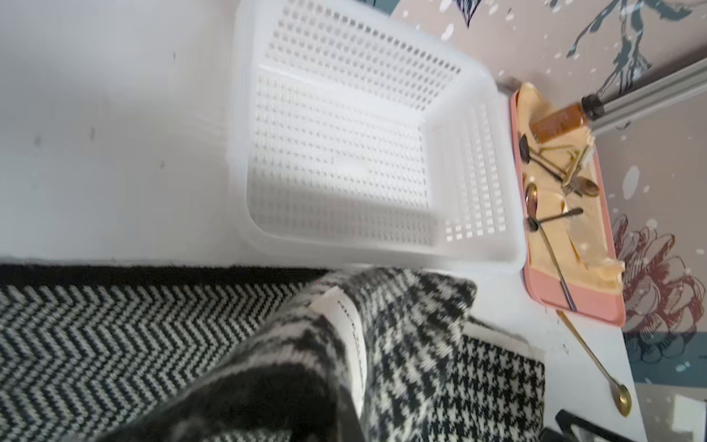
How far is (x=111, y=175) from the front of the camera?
0.31m

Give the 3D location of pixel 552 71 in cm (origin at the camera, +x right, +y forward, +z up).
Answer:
(40.1, 76.4, 28.7)

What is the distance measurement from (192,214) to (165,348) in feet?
0.37

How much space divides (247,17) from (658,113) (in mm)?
864

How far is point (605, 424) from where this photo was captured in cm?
62.9

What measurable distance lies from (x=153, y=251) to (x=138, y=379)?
3.88 inches

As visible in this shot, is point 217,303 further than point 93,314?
Yes

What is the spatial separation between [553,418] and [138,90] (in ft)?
2.18

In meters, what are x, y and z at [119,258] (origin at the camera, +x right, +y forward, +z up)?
(-0.203, 0.301, -0.030)

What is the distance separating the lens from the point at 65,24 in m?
0.32

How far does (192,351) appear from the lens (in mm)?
318

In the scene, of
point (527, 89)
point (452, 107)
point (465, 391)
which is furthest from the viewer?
point (527, 89)

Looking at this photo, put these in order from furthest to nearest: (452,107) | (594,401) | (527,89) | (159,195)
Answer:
1. (527,89)
2. (594,401)
3. (452,107)
4. (159,195)

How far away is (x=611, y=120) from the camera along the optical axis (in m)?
0.85

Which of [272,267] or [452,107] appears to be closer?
[272,267]

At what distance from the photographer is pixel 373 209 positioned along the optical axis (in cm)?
46.7

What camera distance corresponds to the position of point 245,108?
286 mm

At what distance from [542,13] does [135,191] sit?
26.52 inches

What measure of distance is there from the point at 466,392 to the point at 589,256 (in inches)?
14.84

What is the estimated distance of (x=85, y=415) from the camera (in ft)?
0.88

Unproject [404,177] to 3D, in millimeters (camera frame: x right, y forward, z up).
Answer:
(68, 509, 58)

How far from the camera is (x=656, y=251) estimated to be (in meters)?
0.77

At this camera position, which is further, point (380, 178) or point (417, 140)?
point (417, 140)
